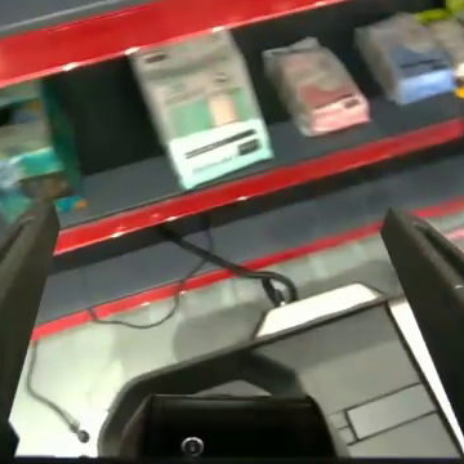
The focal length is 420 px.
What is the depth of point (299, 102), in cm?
79.1
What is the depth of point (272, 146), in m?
0.785
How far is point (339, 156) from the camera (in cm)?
79.0
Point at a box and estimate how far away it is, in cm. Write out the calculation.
Location: (190, 71)
Edges: (155, 123), (251, 87)
Size in pixels = √((251 − 155)² + (123 − 87)²) = 103 px
True size ≈ 17.8 cm
Depth = focal length × true size / size in pixels = 420 × 17.8 / 103 = 72.6 cm
